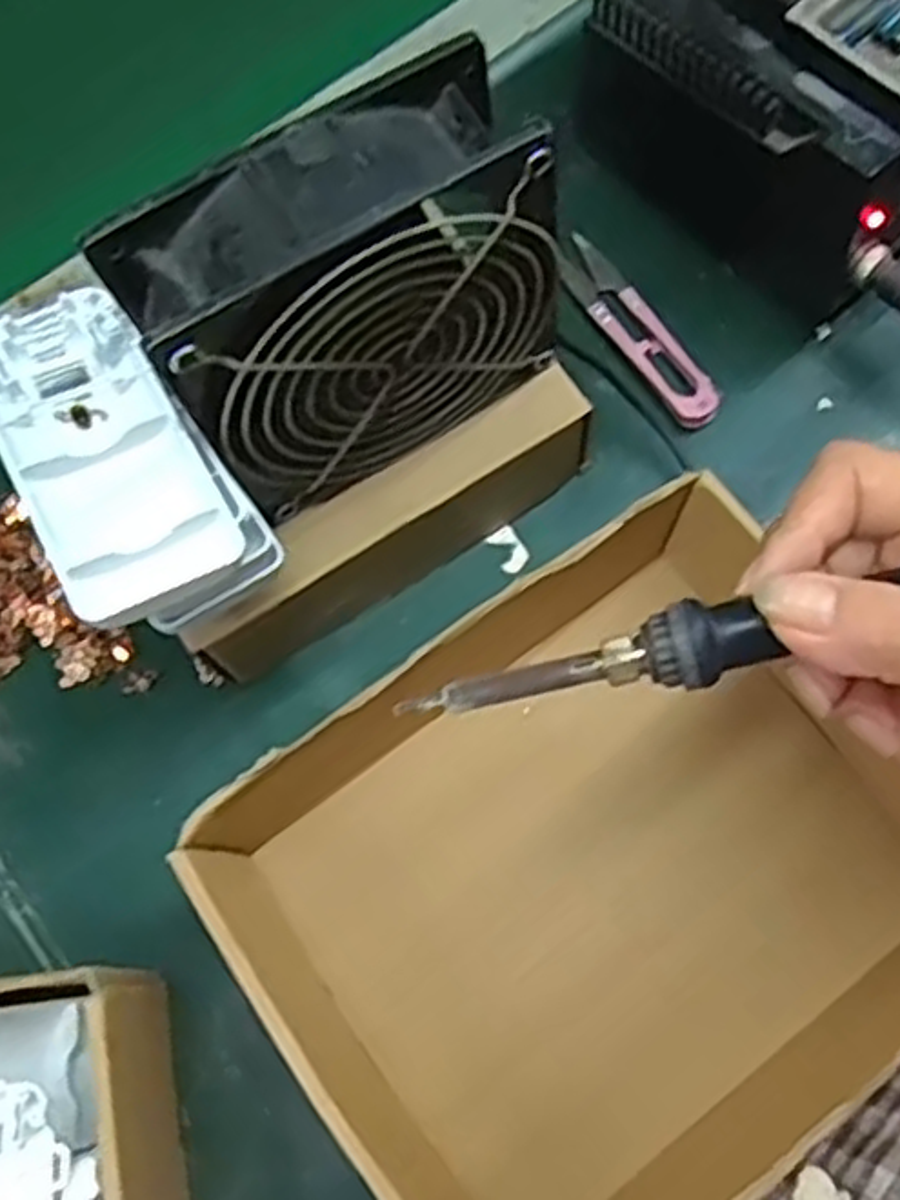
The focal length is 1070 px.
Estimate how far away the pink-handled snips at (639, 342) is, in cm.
45.1
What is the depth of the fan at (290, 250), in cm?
32.3
